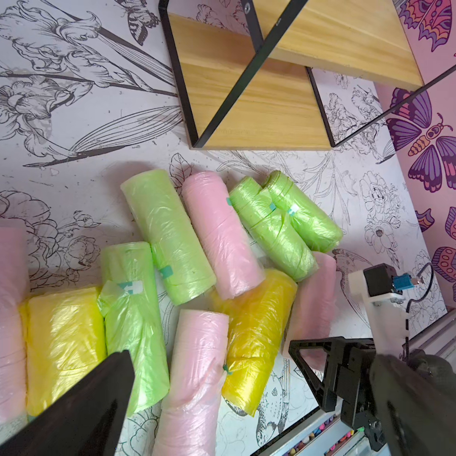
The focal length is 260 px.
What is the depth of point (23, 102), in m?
0.259
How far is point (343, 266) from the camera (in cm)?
44.3
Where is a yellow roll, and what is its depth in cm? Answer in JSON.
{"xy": [259, 309], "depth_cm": 29.1}
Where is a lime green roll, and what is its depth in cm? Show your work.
Position in the image: (267, 222)
Edge pixels: (236, 186), (311, 273)
Apparent size = sqrt((311 - 236)^2 + (273 - 186)^2) = 115 px
Actual size: about 14.4 cm
Depth = focal length * actual size / apparent size = 260 * 14.4 / 115 = 32.6 cm
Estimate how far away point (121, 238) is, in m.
0.274
